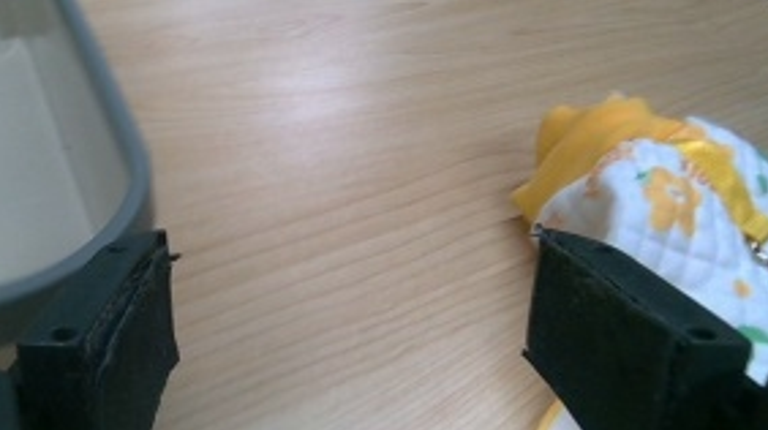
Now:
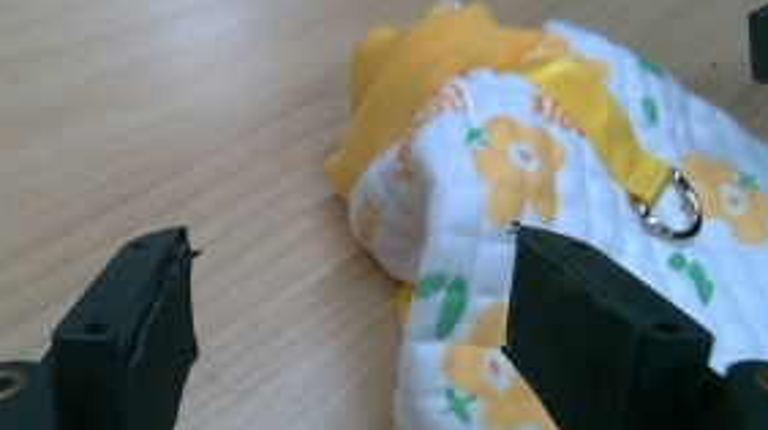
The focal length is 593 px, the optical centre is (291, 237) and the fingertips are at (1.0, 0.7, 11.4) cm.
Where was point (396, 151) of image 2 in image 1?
[583, 180]
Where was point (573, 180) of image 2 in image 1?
[706, 215]
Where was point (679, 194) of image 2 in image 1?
out of view
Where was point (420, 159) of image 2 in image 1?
[605, 184]
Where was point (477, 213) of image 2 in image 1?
[643, 221]
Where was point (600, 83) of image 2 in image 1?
[727, 160]
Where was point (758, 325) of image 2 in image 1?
out of view
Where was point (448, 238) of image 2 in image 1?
[624, 231]
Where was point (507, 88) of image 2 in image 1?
[662, 152]
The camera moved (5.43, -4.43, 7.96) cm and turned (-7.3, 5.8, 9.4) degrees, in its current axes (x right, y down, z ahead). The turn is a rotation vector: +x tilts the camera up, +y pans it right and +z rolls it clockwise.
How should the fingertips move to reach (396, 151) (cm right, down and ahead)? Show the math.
Same point in image 1: (583, 180)
Lens distortion: small
With the camera's turn undone = (583, 180) rotated by (7.3, -5.8, -9.4) degrees = (499, 65)
Shift in x = 499 - 396 = 103 px
Pixels from centre = 499 - 291 = 208 px
Depth = (focal length × move right - pixels from centre × move ahead) / shift = (593 × 5.43 - 208 × 7.96) / 103 = (3219.99 - 1655.68) / 103 = 1564.31 / 103 = 15.2 cm
Right of the camera = (x - centre x) × depth / focal length = (396 - 291) × 15.2 / 593 = 2.7 cm
Down from the camera = (y - centre y) × depth / focal length = (151 - 237) × 15.2 / 593 = -2.2 cm
Offset = (right, down, depth) - fingertips = (2.7, -2.2, 15.2) - (1.0, 0.7, 11.4) = (1.7, -2.9, 3.8) cm
Is that point where the fingertips would close? no
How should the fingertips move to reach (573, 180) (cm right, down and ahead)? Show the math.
Same point in image 1: (706, 215)
Lens distortion: small
With the camera's turn undone = (706, 215) rotated by (7.3, -5.8, -9.4) degrees = (615, 82)
Shift in y = 82 - 180 = -98 px
Pixels from centre = 82 - 237 = -155 px
Depth = (focal length × move down - pixels from centre × move ahead) / shift = (593 × (-4.43) - (-155) × 7.96) / (-98) = (-2626.99 - (-1233.8)) / (-98) = -1393.19 / (-98) = 14.2 cm
Right of the camera = (x - centre x) × depth / focal length = (573 - 291) × 14.2 / 593 = 6.8 cm
Down from the camera = (y - centre y) × depth / focal length = (180 - 237) × 14.2 / 593 = -1.4 cm
Offset = (right, down, depth) - fingertips = (6.8, -1.4, 14.2) - (1.0, 0.7, 11.4) = (5.8, -2.1, 2.8) cm
Is that point where the fingertips would close? no
